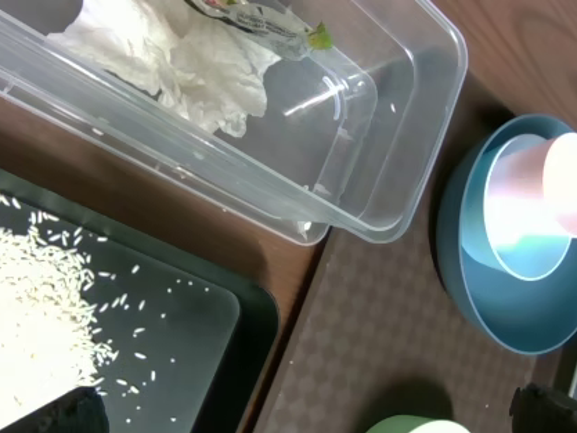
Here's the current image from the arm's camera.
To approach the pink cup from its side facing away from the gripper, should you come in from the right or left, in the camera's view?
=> right
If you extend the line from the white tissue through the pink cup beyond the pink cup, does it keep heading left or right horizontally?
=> right
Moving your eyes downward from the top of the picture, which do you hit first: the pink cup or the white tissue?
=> the white tissue
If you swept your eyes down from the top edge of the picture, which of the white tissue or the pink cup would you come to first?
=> the white tissue
